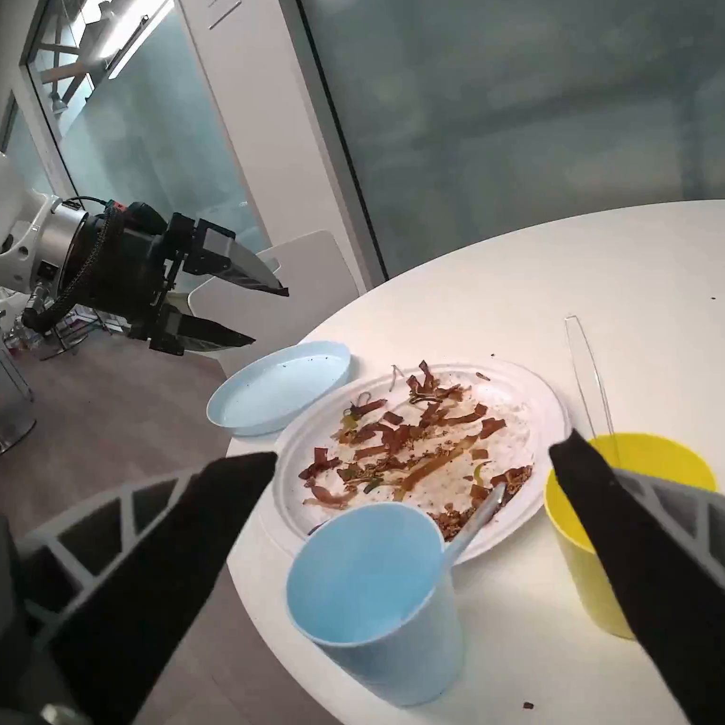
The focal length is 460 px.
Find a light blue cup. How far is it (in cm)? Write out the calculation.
Location: (365, 603)
Edges: (351, 510), (392, 703)
Apparent size = sqrt((392 - 351)^2 + (703 - 510)^2) = 197 px
Real size ≈ 9.6 cm
Distance from the camera = focal length * real size / apparent size = 460 * 9.6 / 197 = 22.4 cm
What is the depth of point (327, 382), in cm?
55.5
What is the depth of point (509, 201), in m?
1.126
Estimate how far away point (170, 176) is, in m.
2.217
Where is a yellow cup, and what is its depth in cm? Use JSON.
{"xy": [655, 457], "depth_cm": 21.7}
